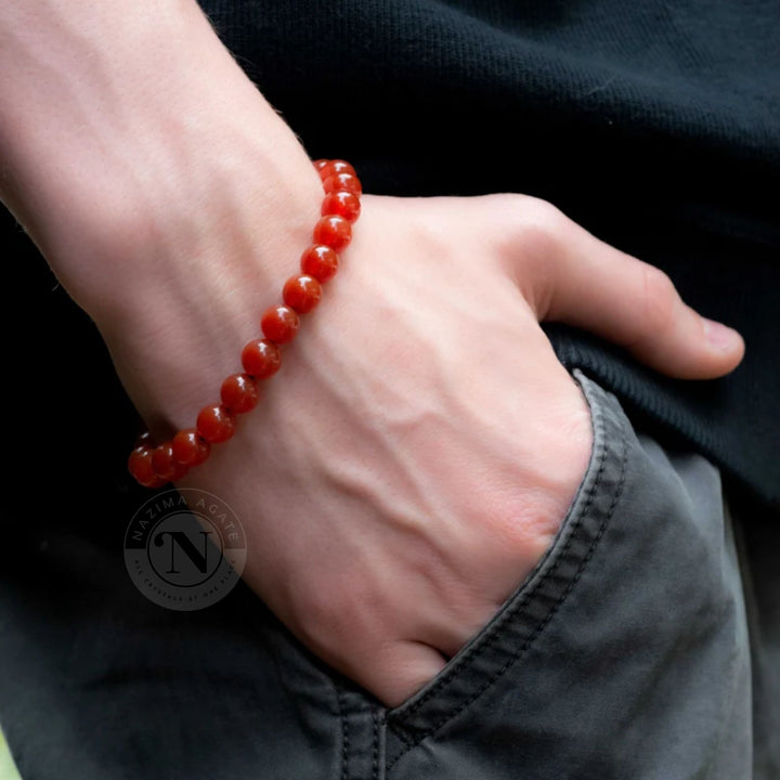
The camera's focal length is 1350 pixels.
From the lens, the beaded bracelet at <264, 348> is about 10.5 inches away.
